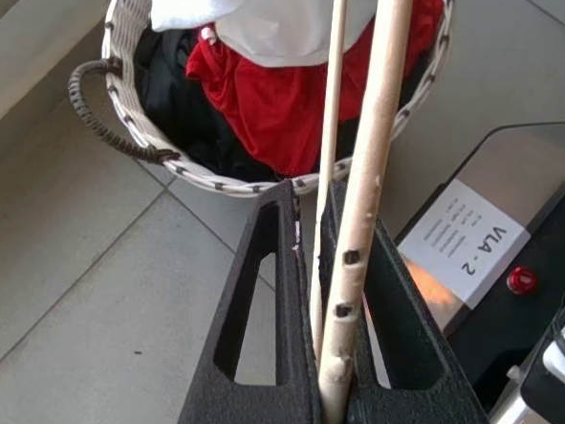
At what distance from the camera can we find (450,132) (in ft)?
3.294

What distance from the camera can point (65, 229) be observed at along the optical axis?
0.999m

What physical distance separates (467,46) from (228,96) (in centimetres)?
53.9

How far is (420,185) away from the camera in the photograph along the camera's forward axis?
98.3 cm

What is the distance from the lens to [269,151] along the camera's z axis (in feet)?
2.224

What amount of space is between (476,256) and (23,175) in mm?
741

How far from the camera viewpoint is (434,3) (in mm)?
651

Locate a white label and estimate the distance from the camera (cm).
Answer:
(473, 242), 68.7 cm

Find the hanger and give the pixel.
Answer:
(373, 124)

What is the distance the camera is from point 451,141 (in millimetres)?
1000

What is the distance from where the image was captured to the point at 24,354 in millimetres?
952

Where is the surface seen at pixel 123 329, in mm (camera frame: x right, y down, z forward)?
(-247, 183, 949)

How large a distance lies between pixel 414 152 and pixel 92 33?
0.555 metres

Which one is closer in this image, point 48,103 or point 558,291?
point 558,291

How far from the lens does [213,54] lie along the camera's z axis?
66.2 cm

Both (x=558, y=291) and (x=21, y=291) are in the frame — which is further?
(x=21, y=291)

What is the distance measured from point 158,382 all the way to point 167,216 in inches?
10.16

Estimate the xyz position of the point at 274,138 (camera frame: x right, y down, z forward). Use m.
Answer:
(-0.009, -0.079, 0.673)

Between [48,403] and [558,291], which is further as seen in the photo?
[48,403]
